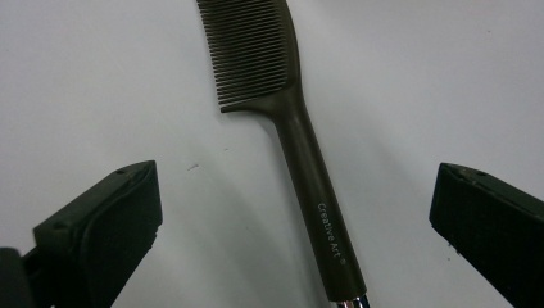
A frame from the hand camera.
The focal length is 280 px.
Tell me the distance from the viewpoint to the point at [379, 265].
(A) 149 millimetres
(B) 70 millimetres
A
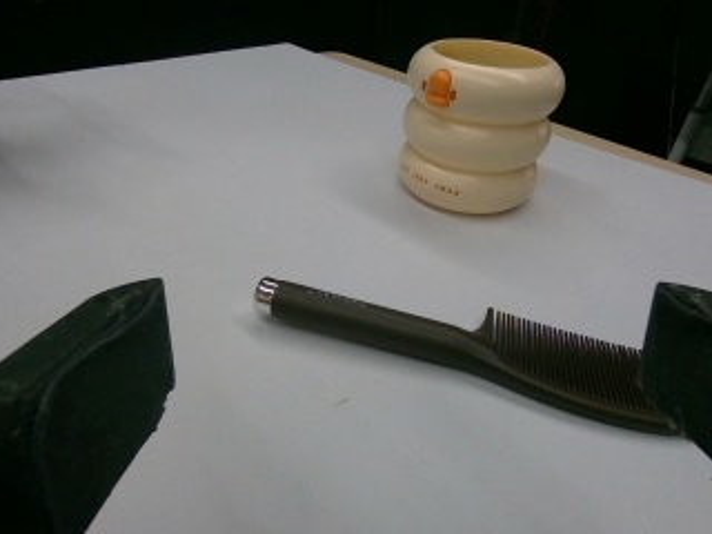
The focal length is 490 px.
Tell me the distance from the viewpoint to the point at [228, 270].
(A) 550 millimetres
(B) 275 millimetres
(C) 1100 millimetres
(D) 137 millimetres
B
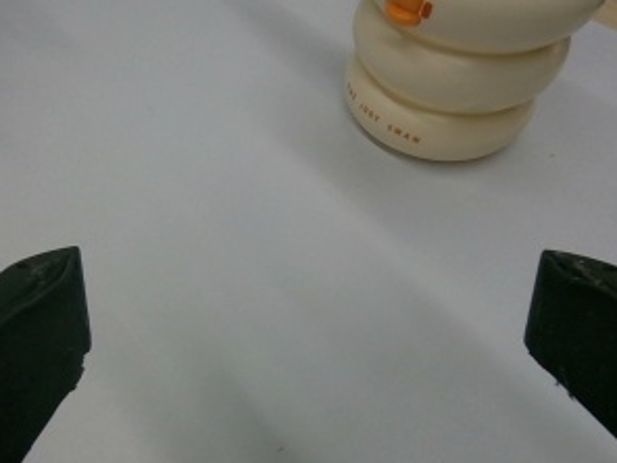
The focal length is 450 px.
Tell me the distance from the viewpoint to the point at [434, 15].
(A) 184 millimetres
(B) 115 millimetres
A
